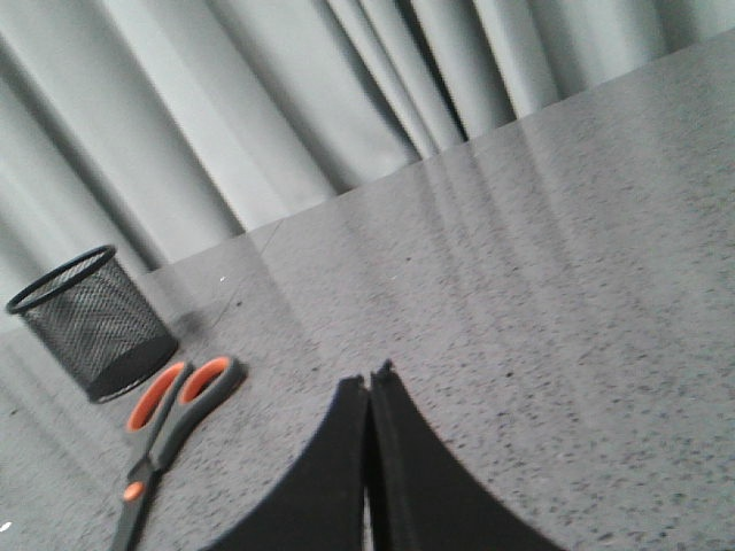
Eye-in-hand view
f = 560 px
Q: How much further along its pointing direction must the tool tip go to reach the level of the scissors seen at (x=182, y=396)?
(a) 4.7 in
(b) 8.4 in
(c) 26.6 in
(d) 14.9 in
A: b
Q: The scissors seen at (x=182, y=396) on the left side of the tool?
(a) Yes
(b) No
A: a
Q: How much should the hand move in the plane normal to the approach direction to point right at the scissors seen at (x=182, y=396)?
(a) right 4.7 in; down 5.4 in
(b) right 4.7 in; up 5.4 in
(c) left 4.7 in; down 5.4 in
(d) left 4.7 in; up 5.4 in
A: c
